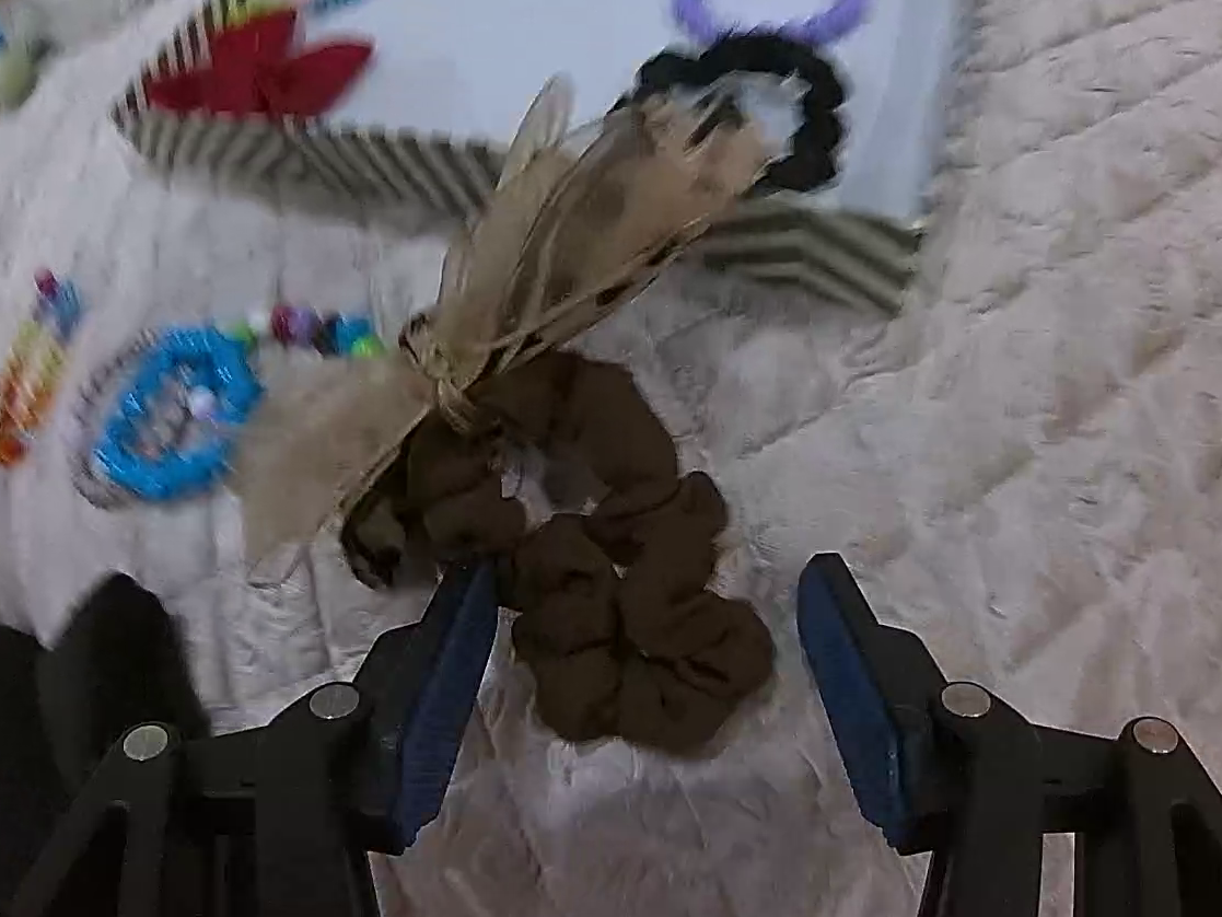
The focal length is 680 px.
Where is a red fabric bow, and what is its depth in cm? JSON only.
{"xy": [251, 73], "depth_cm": 21.9}
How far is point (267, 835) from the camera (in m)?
0.050
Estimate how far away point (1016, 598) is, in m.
0.119
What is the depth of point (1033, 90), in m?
0.173
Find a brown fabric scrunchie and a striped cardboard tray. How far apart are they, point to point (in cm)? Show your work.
Brown fabric scrunchie: pixel (640, 656), depth: about 10.1 cm
Striped cardboard tray: pixel (852, 256), depth: about 13.1 cm
Gap in the image plane: about 8.2 cm
Depth gap = 13.1 - 10.1 = 3.0 cm
Straight-line distance = sqrt(gap in the image plane^2 + depth gap^2) = sqrt(8.2^2 + 3.0^2) = 8.7 cm
